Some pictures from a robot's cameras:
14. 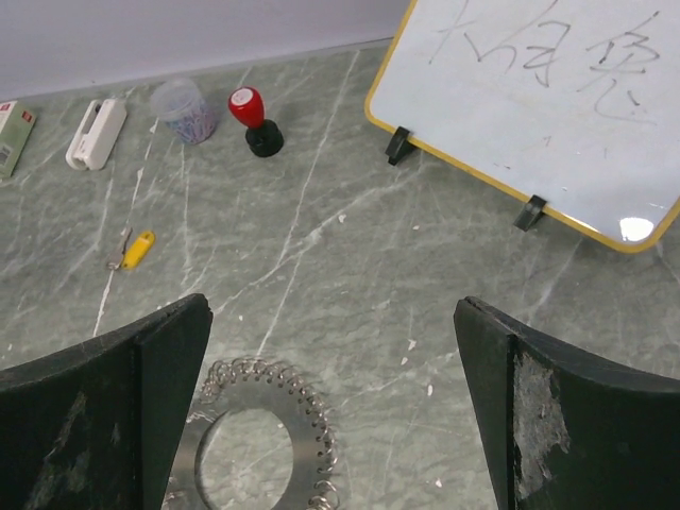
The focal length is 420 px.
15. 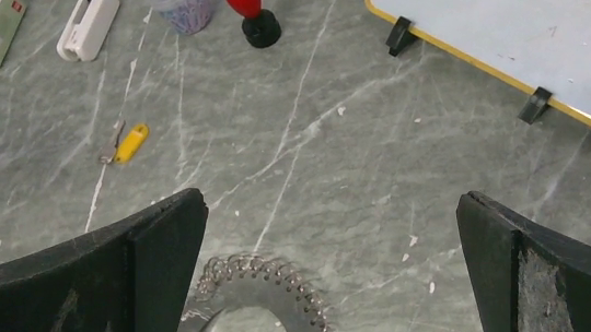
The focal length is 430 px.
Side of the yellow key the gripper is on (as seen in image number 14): right
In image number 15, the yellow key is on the left.
